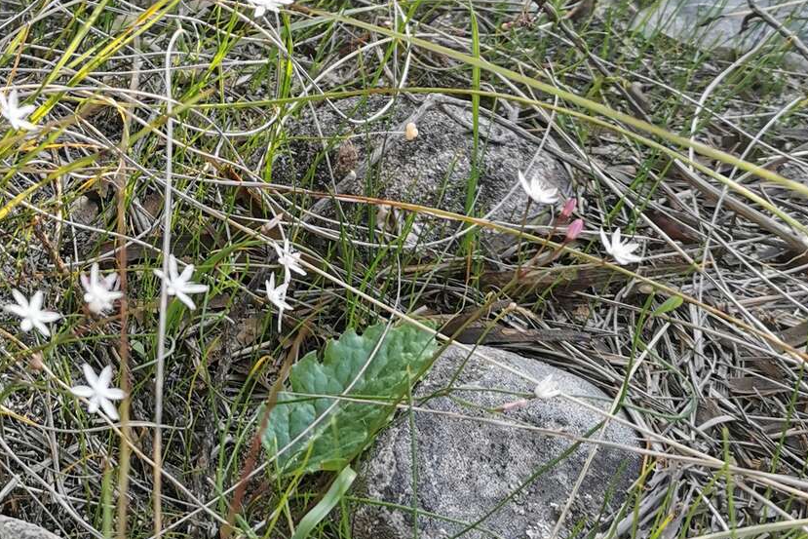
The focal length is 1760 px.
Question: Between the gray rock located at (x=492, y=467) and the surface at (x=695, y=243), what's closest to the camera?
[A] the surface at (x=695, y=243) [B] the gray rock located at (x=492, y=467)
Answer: [B] the gray rock located at (x=492, y=467)

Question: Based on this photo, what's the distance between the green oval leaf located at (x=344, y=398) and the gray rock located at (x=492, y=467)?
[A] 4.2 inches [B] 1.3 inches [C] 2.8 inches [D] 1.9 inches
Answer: [C] 2.8 inches

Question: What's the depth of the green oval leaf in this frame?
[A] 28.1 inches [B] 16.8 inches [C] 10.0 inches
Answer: [A] 28.1 inches

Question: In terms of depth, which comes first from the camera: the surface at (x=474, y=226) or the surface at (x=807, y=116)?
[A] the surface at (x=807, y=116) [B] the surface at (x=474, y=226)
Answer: [B] the surface at (x=474, y=226)

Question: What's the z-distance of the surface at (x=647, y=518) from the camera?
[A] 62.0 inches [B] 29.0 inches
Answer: [B] 29.0 inches

